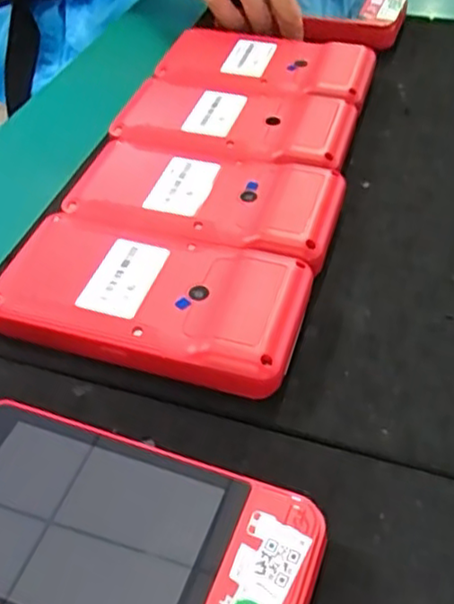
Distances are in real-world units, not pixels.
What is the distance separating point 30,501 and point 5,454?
0.059ft

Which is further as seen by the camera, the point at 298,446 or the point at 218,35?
the point at 218,35

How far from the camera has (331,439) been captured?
0.766ft

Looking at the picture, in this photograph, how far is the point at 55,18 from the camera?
2.318 feet

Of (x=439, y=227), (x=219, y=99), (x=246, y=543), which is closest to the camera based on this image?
(x=246, y=543)

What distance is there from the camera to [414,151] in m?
0.35

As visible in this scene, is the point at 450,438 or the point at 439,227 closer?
the point at 450,438

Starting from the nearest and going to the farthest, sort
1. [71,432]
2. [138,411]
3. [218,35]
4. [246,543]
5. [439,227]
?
[246,543], [71,432], [138,411], [439,227], [218,35]

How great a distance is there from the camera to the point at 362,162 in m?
0.34

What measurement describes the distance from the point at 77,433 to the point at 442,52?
0.33 metres

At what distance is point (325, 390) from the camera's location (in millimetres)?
249

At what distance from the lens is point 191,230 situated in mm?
288

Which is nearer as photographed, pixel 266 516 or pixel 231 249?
pixel 266 516

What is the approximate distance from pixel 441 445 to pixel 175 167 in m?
0.17

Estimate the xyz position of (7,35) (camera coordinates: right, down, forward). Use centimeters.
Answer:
(-23.8, -29.0, 72.6)

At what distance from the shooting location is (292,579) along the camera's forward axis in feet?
0.60

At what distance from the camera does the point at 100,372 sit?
0.26 meters

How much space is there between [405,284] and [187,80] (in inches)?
7.00

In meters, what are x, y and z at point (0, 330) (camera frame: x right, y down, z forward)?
(-0.090, 0.011, 0.268)

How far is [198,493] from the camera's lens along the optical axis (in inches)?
8.06

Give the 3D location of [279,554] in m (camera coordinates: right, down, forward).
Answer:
(0.015, 0.070, 0.187)

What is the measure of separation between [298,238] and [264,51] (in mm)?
170

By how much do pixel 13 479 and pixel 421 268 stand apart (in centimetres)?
18.7
